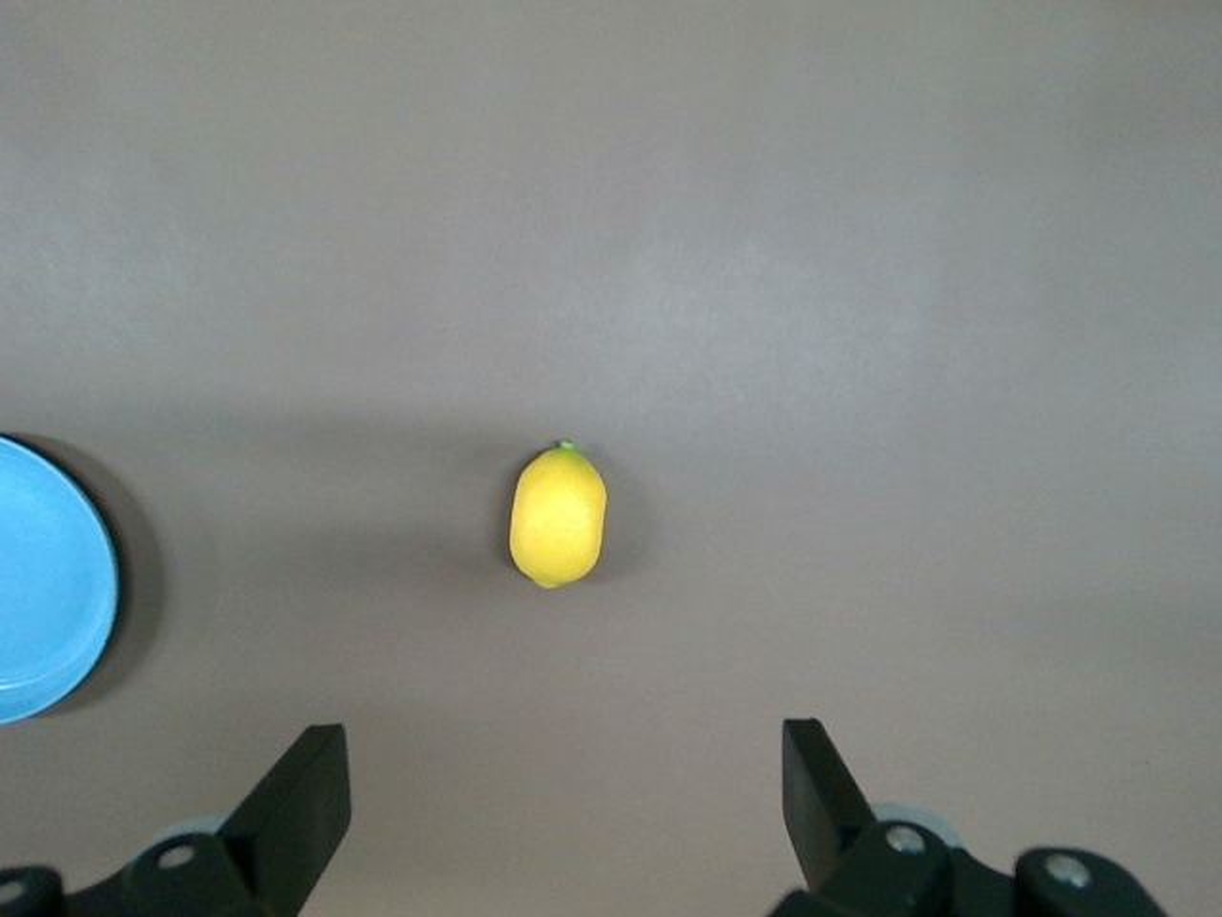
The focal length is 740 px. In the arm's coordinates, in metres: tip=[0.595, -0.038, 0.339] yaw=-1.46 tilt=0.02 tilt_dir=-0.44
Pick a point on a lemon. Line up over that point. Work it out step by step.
Lemon: at (562, 491)
Spot straight below the gripper: (588, 513)
Offset right in the picture ≈ -0.016 m
Offset up in the picture ≈ 0.014 m
Picture right, in the arm's axes = (cos(yaw), sin(yaw)) = (cos(-1.46), sin(-1.46)) = (0.111, -0.994)
Picture up, in the arm's axes = (-sin(yaw), cos(yaw)) = (0.994, 0.111)
Move = offset right × picture right + offset up × picture up = -0.016 × (0.111, -0.994) + 0.014 × (0.994, 0.111) = (0.012, 0.017) m
Target = tip + move = (0.595, -0.038) + (0.012, 0.017) = (0.607, -0.021) m
Distance to move = √(0.012² + 0.017²) = 0.021 m
Lined up before the move (within 0.02 m)? 0.021 ≥ 0.02, so no
